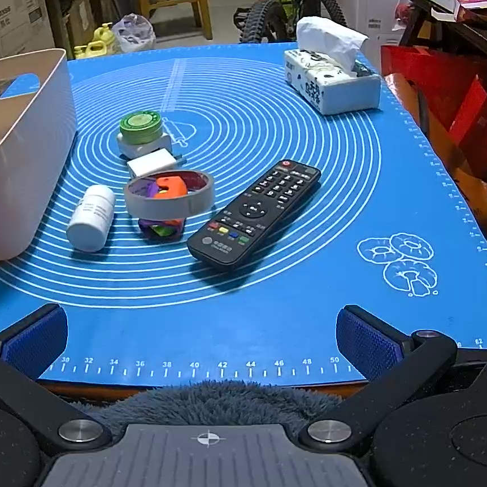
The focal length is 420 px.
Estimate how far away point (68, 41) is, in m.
1.496
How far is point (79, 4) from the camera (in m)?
1.641
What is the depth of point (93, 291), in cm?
33.8
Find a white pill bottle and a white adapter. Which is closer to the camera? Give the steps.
White pill bottle: at (92, 217), depth: about 36.0 cm
White adapter: at (152, 162), depth: about 43.9 cm
Comparison: 36.0 < 43.9
Closer: white pill bottle
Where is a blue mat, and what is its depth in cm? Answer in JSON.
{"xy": [324, 267], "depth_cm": 33.7}
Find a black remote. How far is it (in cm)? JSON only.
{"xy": [256, 213], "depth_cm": 36.2}
